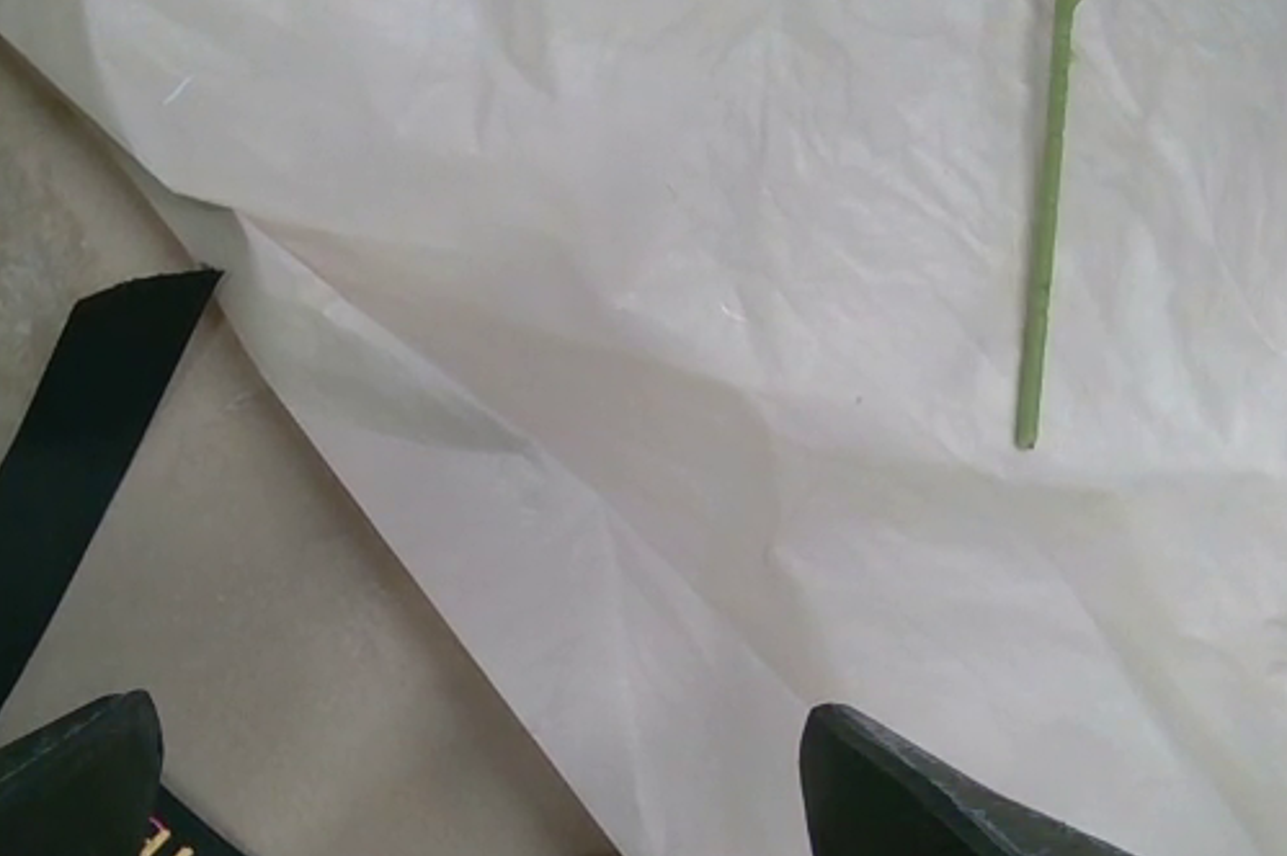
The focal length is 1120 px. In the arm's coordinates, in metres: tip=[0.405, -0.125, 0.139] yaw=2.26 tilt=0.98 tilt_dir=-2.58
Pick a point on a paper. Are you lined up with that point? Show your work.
Paper: at (589, 166)
Going straight down, the gripper lands at: (400, 706)
Error right in the picture ≈ 0.045 m
Error up in the picture ≈ 0.140 m
Picture right, in the arm's axes = (cos(yaw), sin(yaw)) = (cos(2.26), sin(2.26)) = (-0.636, 0.772)
Picture up, in the arm's axes = (-sin(yaw), cos(yaw)) = (-0.772, -0.636)
Move = error right × picture right + error up × picture up = 0.045 × (-0.636, 0.772) + 0.140 × (-0.772, -0.636) = (-0.137, -0.054) m
Target = tip + move = (0.405, -0.125) + (-0.137, -0.054) = (0.268, -0.179) m
Distance to move = √((-0.137)² + (-0.054)²) = 0.147 m
Lined up (within 0.02 m)? 0.147 ≥ 0.02, so no
